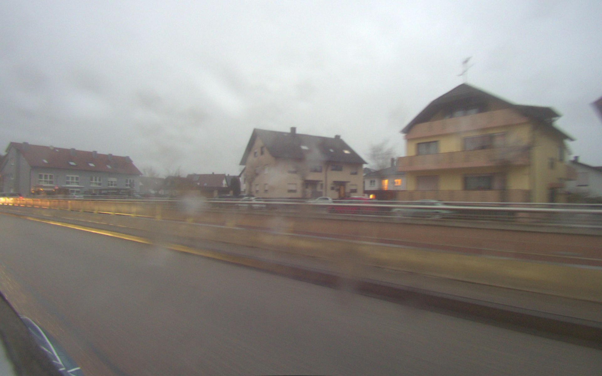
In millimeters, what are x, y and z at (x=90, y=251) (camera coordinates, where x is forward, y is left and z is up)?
(8297, 5449, -1654)

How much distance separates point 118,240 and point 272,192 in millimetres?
32934

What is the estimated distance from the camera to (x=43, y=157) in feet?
201

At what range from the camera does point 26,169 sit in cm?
5810

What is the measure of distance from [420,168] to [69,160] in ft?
229

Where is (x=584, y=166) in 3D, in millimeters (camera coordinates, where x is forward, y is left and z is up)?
(43040, -39651, 2724)

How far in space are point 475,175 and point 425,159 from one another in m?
3.69

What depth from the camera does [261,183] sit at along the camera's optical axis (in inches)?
1826

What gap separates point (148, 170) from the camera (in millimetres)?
39182

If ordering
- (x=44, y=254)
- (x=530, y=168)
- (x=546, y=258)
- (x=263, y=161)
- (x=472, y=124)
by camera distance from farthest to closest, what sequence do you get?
(x=263, y=161) > (x=472, y=124) > (x=530, y=168) > (x=546, y=258) > (x=44, y=254)

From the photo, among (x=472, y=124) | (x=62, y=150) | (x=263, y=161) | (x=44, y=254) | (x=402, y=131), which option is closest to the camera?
(x=44, y=254)

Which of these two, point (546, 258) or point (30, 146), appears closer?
point (546, 258)

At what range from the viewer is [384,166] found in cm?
1748

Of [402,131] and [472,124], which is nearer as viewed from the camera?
[472,124]

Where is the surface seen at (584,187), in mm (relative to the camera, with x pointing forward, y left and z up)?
(43004, -39645, -136)

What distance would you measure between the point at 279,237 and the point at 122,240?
9.46 metres

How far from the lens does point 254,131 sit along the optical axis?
4728cm

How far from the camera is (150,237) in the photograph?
9711mm

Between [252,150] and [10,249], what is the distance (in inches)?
1643

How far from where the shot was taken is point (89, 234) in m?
11.9

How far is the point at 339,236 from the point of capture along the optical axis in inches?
612

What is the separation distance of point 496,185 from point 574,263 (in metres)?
13.7
